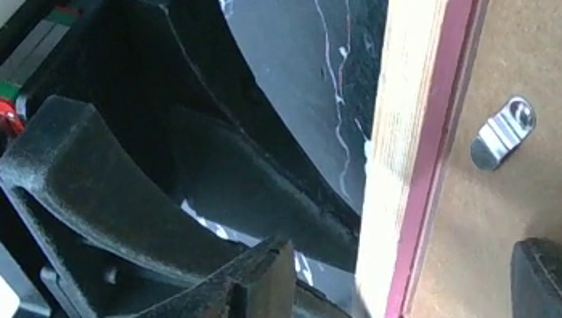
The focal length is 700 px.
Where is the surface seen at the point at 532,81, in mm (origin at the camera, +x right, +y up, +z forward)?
(47, 15, 125)

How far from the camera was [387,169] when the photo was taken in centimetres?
16.7

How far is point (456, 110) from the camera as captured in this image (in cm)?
15.0

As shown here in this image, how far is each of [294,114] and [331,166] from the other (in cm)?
2.4

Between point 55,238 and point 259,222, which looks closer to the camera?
point 55,238

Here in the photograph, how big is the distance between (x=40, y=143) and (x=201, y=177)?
7.3 centimetres

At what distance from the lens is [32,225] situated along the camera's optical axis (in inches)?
6.67

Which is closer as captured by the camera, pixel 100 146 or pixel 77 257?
pixel 100 146

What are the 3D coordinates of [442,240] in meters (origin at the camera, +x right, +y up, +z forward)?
(0.041, -0.021, 0.174)

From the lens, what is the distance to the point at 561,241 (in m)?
0.134

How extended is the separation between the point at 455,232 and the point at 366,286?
0.173 ft

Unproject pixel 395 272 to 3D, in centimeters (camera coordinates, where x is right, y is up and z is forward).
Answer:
(3.3, -3.2, 19.6)

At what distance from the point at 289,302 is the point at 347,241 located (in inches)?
3.31

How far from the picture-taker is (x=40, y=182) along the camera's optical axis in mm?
154

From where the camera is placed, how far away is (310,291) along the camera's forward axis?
20.5 cm

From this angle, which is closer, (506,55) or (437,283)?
(506,55)

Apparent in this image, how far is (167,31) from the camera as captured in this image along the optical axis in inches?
7.17

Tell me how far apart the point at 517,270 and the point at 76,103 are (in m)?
0.101

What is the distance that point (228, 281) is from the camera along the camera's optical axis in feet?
0.378

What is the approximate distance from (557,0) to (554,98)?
0.75 inches

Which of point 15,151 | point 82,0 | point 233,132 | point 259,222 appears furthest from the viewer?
point 259,222

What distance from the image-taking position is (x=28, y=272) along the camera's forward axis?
0.196 m

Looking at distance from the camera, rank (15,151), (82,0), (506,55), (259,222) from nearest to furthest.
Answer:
1. (506,55)
2. (15,151)
3. (82,0)
4. (259,222)
